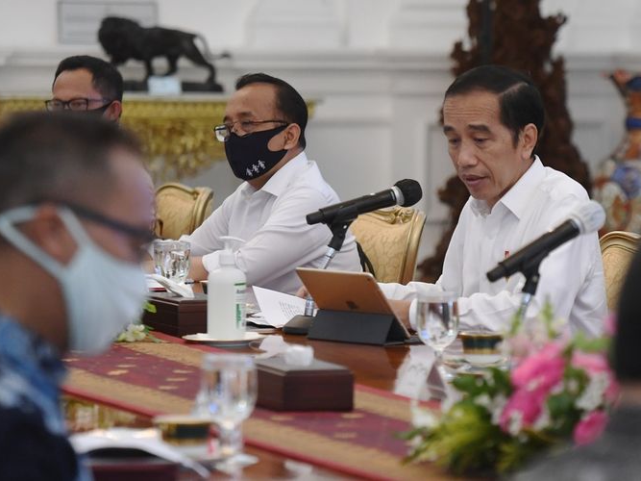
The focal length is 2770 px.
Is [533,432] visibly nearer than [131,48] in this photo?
Yes

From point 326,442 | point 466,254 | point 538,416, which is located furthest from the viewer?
point 466,254

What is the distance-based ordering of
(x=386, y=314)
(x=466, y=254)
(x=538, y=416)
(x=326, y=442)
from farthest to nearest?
(x=466, y=254), (x=386, y=314), (x=326, y=442), (x=538, y=416)

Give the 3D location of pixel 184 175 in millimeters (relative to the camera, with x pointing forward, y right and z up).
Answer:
(14208, -701, 333)

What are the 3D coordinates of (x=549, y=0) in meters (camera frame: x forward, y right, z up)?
(15.59, 1.29, 1.35)

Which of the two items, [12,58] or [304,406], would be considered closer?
[304,406]

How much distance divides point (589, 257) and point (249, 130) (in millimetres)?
2315

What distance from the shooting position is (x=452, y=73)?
49.4 feet

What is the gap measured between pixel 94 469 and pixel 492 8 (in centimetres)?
1111

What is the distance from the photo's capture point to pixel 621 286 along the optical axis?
243cm

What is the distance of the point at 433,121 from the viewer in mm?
15315

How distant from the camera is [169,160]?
14.1 m

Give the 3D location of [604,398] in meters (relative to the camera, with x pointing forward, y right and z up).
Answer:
(3.26, 0.33, -0.19)

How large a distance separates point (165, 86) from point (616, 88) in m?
3.01

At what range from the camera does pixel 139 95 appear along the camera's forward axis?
13465mm

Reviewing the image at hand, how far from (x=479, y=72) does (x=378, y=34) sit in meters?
8.28

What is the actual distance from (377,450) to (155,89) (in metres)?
9.78

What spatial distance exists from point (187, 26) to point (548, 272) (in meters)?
8.76

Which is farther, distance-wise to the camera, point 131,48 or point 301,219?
point 131,48

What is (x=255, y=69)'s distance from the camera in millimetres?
14764

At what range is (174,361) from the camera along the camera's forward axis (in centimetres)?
558

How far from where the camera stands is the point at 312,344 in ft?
19.7

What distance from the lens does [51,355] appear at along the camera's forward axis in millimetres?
2936
